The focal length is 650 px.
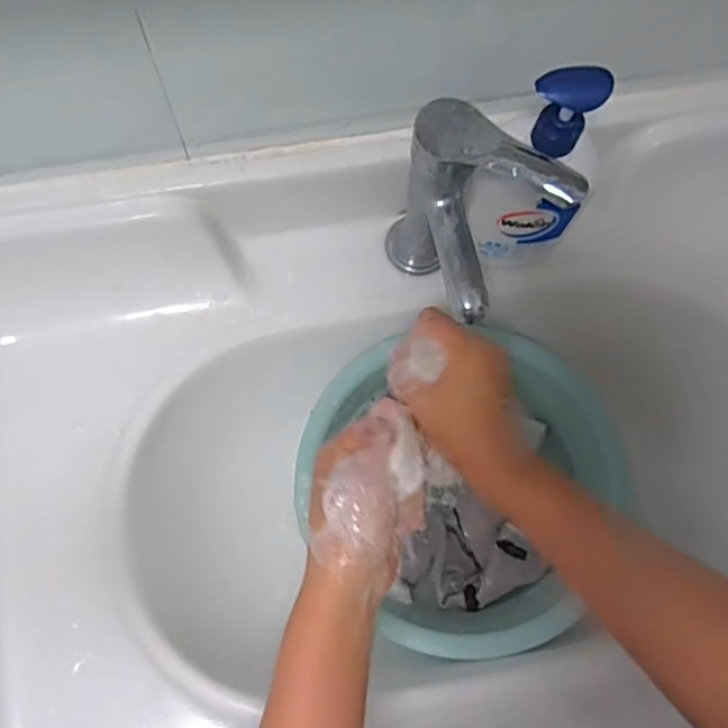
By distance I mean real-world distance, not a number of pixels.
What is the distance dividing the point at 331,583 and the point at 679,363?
1.387 ft

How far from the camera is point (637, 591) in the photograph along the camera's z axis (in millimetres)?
336

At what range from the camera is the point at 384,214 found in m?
0.57

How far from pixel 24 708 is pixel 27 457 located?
18.2 centimetres

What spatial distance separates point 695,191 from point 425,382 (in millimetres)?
349

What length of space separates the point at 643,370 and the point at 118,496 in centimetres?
48.3

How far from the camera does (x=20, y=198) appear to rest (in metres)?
0.49

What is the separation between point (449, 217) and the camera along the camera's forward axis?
1.516 feet

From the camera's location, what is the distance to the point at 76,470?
502mm

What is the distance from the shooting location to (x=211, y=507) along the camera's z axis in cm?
53.1

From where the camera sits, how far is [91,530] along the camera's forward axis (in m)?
0.49

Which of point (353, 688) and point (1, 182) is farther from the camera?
point (1, 182)

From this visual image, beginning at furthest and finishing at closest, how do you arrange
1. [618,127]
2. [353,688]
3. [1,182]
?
[618,127], [1,182], [353,688]

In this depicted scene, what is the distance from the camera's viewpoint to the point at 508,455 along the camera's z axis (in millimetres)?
374

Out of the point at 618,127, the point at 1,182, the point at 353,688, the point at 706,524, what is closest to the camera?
the point at 353,688

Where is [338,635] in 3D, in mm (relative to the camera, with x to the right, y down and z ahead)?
(-13, 139, 324)

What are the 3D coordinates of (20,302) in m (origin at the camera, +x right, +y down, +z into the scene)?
(-0.274, -0.048, 0.506)

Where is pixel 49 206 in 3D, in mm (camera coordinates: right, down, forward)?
(-245, -122, 498)

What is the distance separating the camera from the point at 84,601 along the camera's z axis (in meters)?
0.48

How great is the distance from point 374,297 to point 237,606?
0.29 m

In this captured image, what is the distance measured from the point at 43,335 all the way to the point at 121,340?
0.06m

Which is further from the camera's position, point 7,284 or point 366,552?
point 7,284

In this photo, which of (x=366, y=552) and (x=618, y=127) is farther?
(x=618, y=127)
